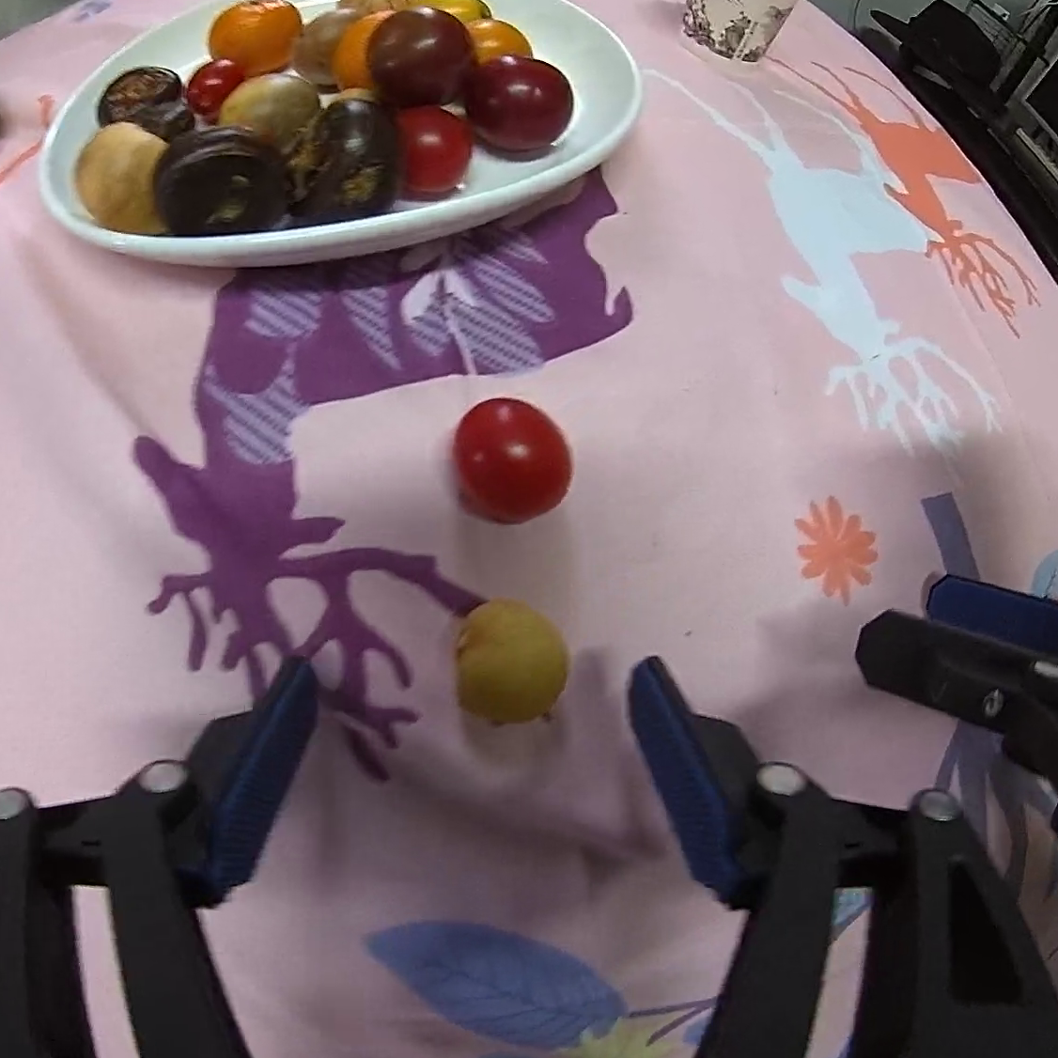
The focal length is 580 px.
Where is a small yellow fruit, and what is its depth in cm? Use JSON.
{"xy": [511, 663], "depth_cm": 12.0}
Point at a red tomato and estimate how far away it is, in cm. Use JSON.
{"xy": [511, 461], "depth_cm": 13.3}
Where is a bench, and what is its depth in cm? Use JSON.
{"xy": [2, 483], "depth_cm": 14.2}
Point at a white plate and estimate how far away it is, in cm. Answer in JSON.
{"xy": [622, 88], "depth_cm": 18.1}
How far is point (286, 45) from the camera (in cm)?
19.1
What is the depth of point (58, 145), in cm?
15.8
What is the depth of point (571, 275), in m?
0.179
